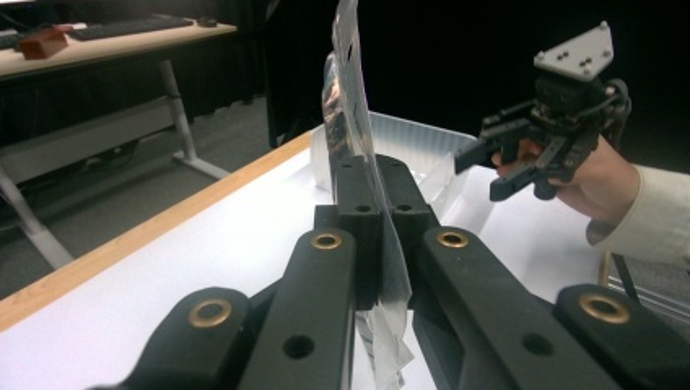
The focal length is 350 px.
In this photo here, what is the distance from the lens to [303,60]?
56.38 inches

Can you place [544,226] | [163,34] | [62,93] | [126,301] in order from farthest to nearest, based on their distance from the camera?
[62,93] > [163,34] > [544,226] > [126,301]

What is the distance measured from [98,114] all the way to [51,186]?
1.426ft

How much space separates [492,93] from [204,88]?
6.958 feet

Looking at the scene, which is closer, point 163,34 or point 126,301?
point 126,301

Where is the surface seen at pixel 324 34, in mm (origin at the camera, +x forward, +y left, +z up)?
(1327, 78, 605)

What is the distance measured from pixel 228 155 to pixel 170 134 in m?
0.552

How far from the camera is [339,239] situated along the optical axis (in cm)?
7.7

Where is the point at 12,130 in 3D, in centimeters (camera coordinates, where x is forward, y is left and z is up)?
(155.2, 147.3, 28.6)

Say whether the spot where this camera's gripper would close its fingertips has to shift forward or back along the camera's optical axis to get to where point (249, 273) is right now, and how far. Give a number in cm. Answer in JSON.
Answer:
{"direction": "forward", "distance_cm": 31.7}

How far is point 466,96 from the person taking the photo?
921 mm

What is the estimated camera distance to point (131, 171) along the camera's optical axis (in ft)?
6.313

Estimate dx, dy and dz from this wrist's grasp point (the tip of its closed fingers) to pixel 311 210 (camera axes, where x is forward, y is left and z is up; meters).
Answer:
(0.422, 0.060, -0.021)

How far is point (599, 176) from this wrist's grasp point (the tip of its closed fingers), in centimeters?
33.0

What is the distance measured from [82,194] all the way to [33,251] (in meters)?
0.410

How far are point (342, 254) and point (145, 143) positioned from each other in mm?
2486

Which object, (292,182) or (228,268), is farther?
(292,182)

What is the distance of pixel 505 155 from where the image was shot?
14.64 inches

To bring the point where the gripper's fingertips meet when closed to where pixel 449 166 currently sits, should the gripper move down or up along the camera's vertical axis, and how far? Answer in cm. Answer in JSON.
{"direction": "up", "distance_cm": 4.6}

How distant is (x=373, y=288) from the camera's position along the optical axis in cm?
9.1

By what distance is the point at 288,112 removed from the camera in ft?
5.275

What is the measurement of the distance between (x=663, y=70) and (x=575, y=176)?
559 millimetres

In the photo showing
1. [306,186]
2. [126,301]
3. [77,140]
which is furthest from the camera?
[77,140]

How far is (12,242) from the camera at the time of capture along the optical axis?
1.440 metres

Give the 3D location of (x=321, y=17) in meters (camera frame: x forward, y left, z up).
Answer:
(1.301, 0.088, 0.661)

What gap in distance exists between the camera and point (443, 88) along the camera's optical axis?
0.954 meters

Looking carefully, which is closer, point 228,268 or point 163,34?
point 228,268
